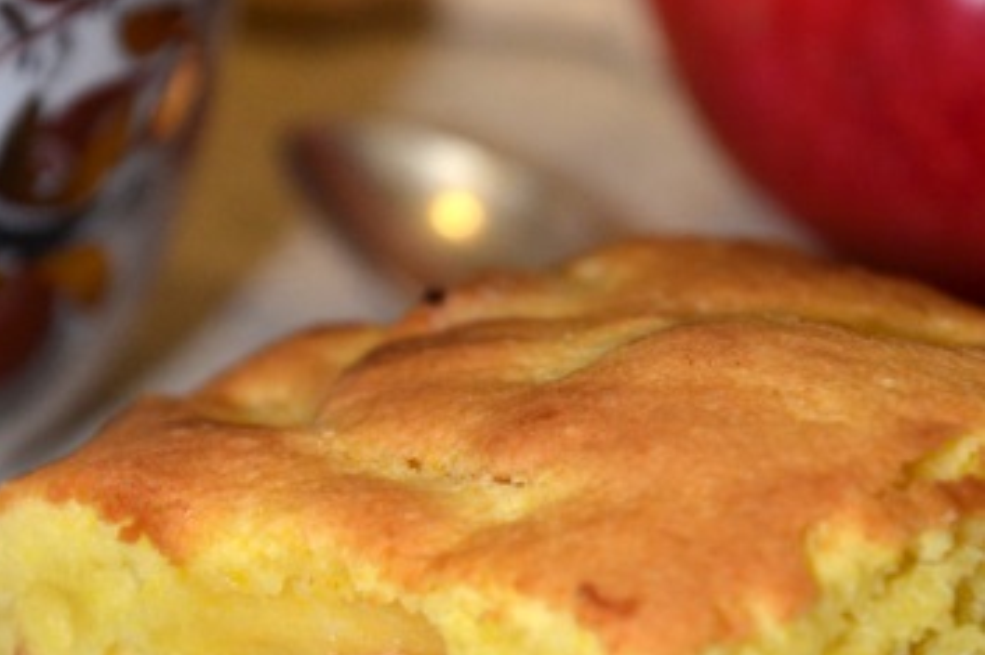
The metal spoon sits 454 mm from the camera.
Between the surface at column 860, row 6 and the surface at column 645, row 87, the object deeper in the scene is the surface at column 645, row 87.
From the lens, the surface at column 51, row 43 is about 374 mm away.
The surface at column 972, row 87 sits 422 mm from the camera.
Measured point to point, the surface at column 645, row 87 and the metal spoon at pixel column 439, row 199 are 68 mm apart.
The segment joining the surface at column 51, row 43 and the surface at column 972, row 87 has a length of 111 mm.
